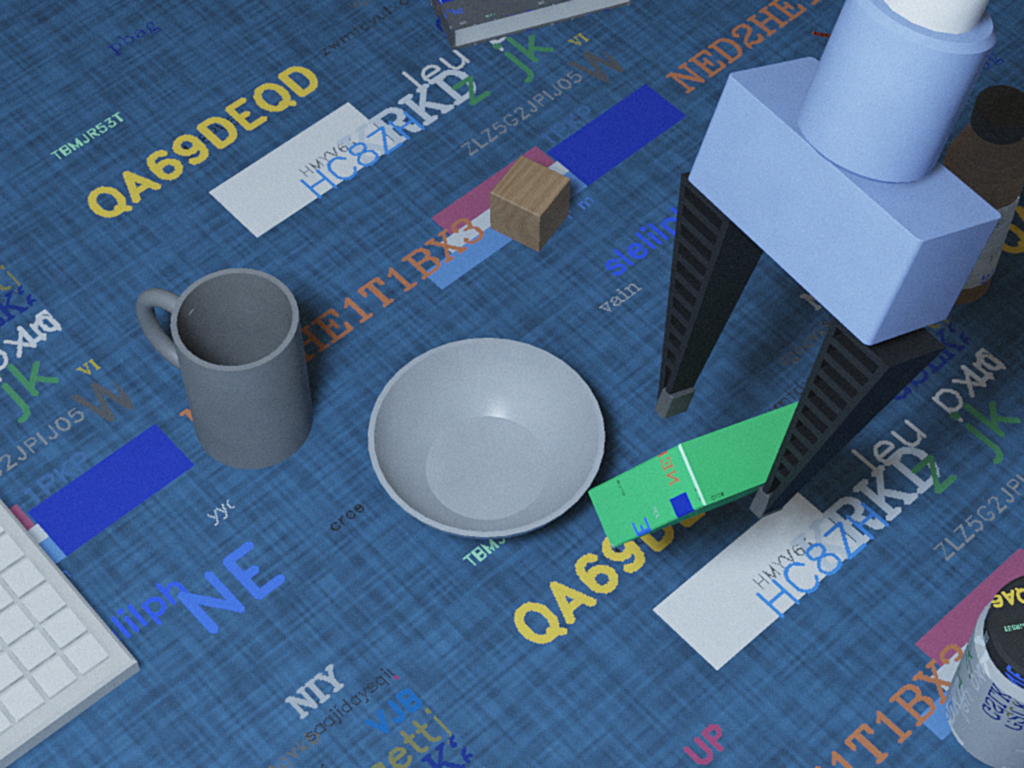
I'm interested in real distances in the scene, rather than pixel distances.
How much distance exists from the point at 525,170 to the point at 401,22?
174mm

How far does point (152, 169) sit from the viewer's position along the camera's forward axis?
3.843ft

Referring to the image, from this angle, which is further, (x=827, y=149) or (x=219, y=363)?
(x=219, y=363)

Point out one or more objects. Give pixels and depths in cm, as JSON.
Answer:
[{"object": "block", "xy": [529, 203], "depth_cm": 111.4}, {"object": "bowl", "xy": [486, 438], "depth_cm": 105.9}]

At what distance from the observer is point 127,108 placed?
119.9 centimetres

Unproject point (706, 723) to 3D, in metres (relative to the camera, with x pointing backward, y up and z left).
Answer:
(-0.969, -0.169, -0.097)

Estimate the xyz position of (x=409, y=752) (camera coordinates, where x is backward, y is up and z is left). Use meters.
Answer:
(-0.960, -0.182, 0.050)

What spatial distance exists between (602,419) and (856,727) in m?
0.20

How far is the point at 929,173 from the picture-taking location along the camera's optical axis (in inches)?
31.13

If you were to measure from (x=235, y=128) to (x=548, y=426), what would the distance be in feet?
0.96

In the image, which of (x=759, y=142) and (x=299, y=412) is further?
(x=299, y=412)

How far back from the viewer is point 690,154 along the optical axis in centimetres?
118.0

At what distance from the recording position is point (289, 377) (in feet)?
3.30

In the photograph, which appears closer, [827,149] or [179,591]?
[827,149]

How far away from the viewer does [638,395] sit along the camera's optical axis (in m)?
1.08

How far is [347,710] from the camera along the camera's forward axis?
3.191ft

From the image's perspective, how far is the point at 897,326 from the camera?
789 mm

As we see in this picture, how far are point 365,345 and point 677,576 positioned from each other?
224 mm
